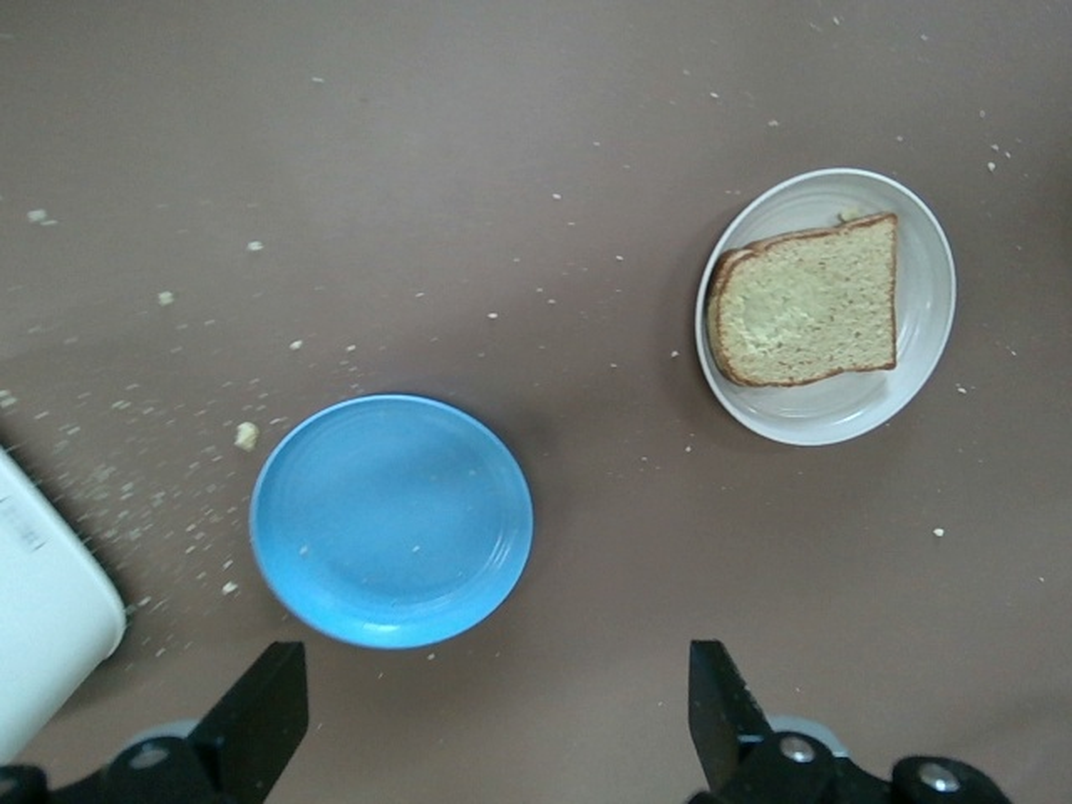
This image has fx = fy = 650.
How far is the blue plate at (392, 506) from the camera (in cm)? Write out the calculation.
Actual size ≈ 19.6 cm
Opposite edges: (252, 521), (531, 521)
Size in the image = 531 − 252 = 279 px
Distance from the camera = focal length × actual size / size in the image = 650 × 19.6 / 279 = 45.7 cm
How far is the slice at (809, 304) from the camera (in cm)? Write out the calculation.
Actual size ≈ 13.9 cm
Opposite edges: (708, 323), (892, 289)
Size in the image = √((892 − 708)² + (323 − 289)²) = 187 px
Distance from the camera = focal length × actual size / size in the image = 650 × 13.9 / 187 = 48.3 cm
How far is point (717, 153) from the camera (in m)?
0.447
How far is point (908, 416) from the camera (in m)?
0.517
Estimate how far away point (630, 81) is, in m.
0.428
